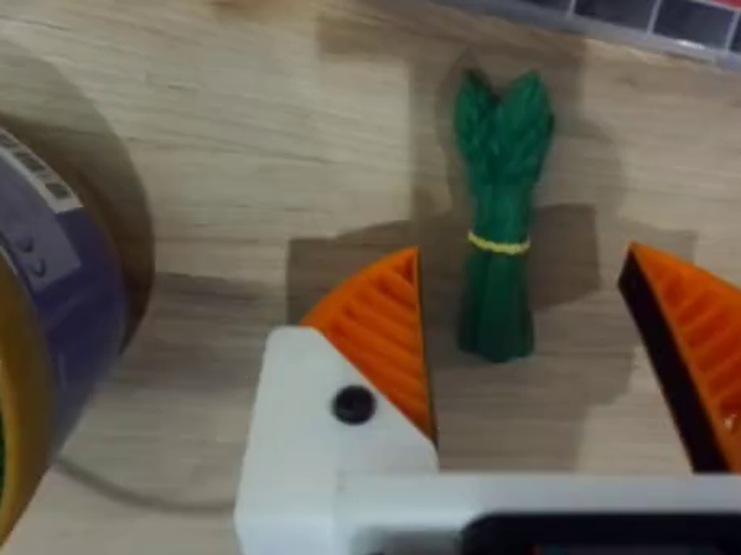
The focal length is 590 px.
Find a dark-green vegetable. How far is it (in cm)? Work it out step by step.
Position in the image: (500, 235)
Edge pixels: (503, 88), (503, 361)
Span in pixels = 361 - 88 = 273 px
True span ≈ 8.9 cm
Depth = focal length × true span / span in pixels = 590 × 8.9 / 273 = 19.2 cm
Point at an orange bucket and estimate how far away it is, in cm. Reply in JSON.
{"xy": [18, 249], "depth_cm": 12.4}
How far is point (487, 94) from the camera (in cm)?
18.2
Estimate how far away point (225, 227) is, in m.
0.193
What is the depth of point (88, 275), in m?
0.148
